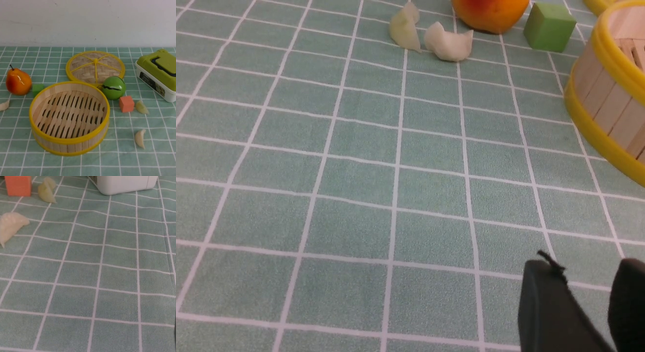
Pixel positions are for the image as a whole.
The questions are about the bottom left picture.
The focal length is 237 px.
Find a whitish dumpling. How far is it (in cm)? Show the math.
Pixel: (9, 226)
Endpoints: (0, 217), (15, 233)
Size in the image = sqrt((15 - 0)**2 + (233 - 217)**2) = 22 px
Actual size ~ 2.9 cm
Depth = focal length * actual size / size in the image = 237 * 2.9 / 22 = 31.2 cm
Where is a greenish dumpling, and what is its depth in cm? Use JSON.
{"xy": [47, 190], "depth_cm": 38.9}
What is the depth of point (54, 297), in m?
0.255
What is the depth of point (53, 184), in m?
0.433
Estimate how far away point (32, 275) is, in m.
0.273
